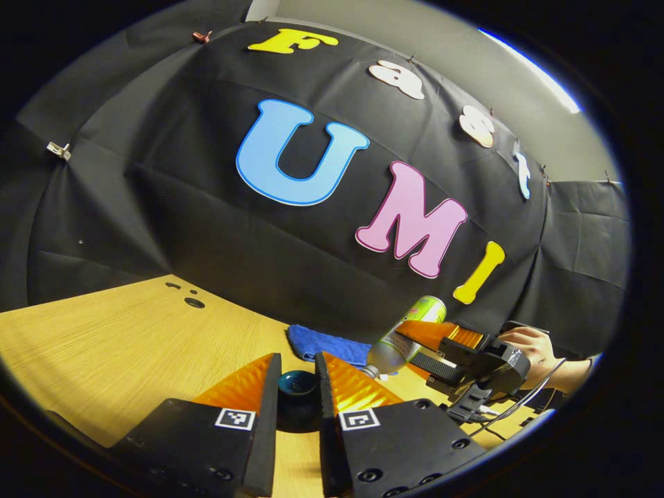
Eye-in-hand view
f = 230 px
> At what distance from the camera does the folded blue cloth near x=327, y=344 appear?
It's roughly 0.540 m from the lens.
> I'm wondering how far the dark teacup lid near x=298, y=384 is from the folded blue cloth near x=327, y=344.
I get 0.477 m.
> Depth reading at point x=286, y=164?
It's about 0.575 m away.
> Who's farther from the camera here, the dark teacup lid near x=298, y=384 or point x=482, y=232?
Looks like point x=482, y=232.
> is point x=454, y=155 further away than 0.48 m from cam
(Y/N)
Y
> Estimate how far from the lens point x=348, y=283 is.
Roughly 0.674 m.
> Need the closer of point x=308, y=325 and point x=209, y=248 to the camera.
Point x=209, y=248 is the nearer one.
